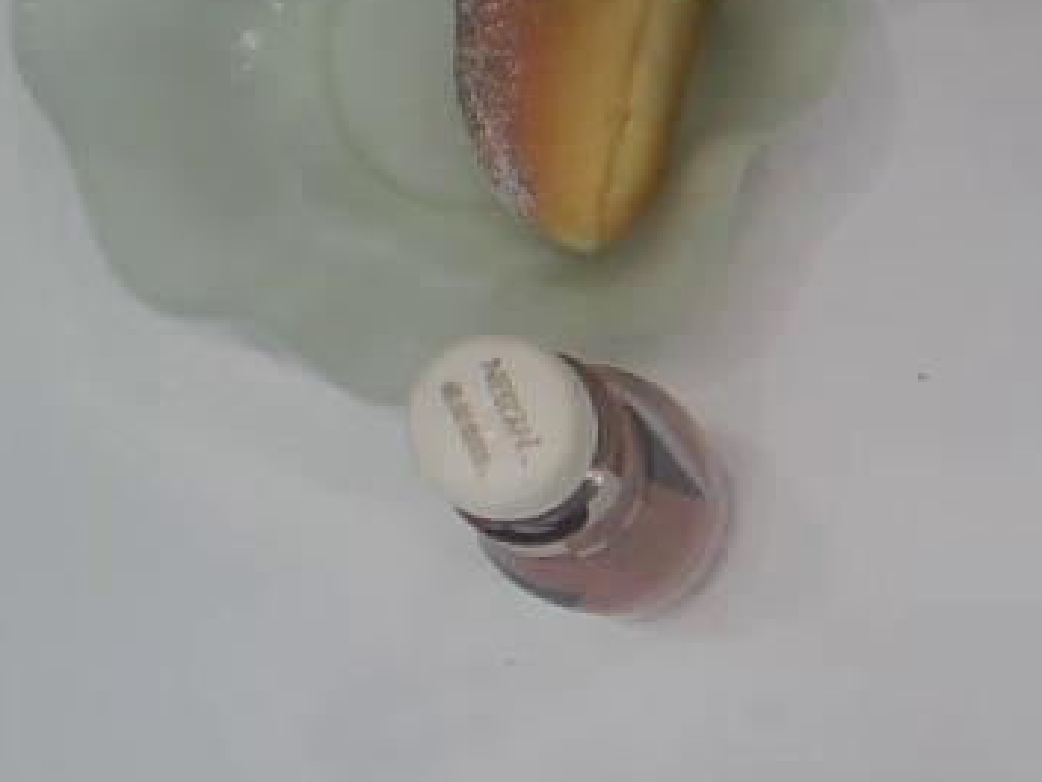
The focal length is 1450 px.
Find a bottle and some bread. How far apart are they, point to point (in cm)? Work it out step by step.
Bottle: at (558, 475), depth ≈ 25.2 cm
Bread: at (584, 60), depth ≈ 36.1 cm
Difference in the image plane ≈ 10.9 cm
Depth difference = 36.1 − 25.2 = 10.9 cm
Total distance = √(difference in the image plane² + depth difference²) = √(10.9² + 10.9²) = 15.4 cm
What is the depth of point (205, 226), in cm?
39.2
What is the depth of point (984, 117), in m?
0.411
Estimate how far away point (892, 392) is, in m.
0.409
